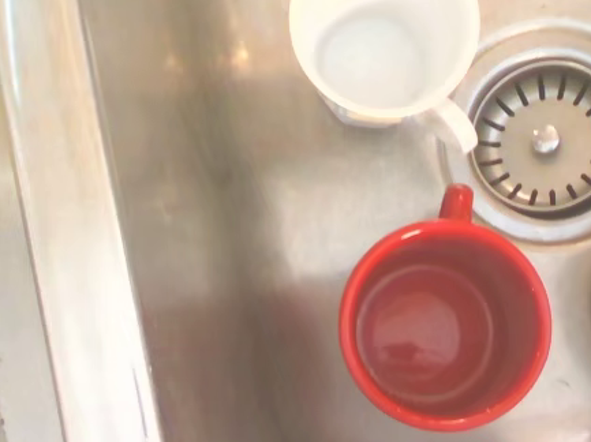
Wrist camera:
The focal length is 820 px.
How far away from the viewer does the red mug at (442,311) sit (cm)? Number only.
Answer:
45.0
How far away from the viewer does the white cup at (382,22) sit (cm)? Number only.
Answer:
42.1
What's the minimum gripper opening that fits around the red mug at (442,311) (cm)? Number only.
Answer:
9.5
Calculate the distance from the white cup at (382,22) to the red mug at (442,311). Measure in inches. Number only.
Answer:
6.1
